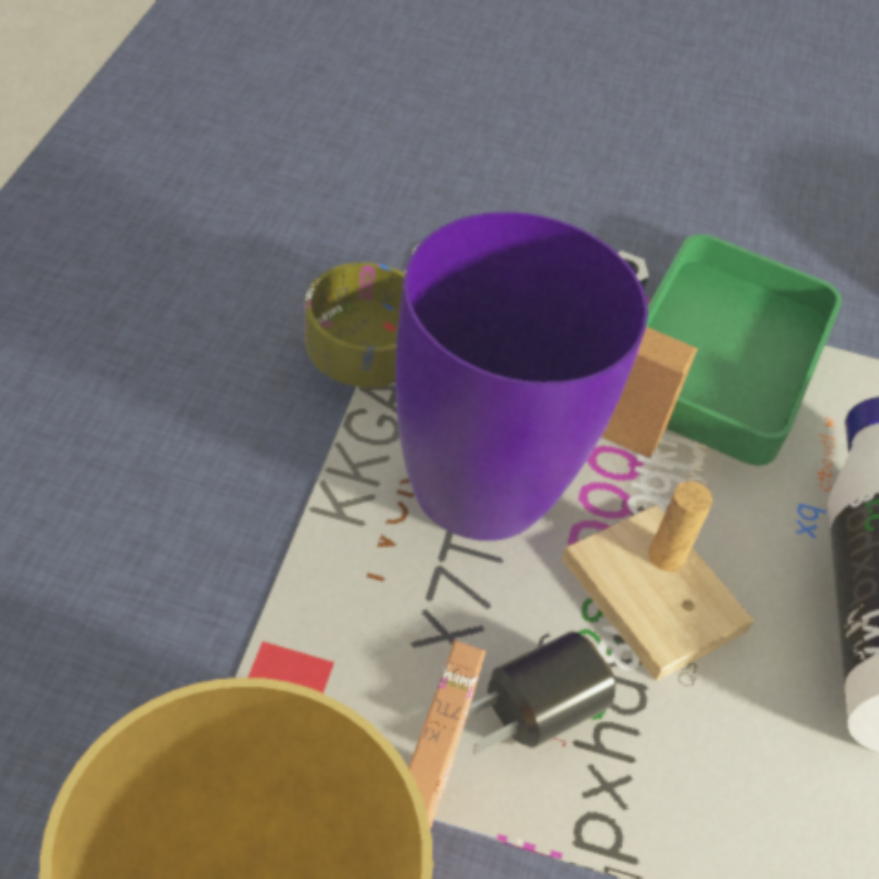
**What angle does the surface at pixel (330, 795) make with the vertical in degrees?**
6 degrees.

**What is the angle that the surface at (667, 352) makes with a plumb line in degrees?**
89 degrees.

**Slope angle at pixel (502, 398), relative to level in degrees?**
90 degrees.

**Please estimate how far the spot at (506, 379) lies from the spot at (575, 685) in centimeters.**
10.9 cm.

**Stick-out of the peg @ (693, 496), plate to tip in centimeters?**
3.8 cm.

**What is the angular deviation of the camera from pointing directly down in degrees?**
40 degrees.

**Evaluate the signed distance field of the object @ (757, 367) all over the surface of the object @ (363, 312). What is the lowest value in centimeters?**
8.2 cm.

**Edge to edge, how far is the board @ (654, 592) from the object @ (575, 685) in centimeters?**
2.3 cm.

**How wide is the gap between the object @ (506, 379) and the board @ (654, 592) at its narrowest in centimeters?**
1.5 cm.

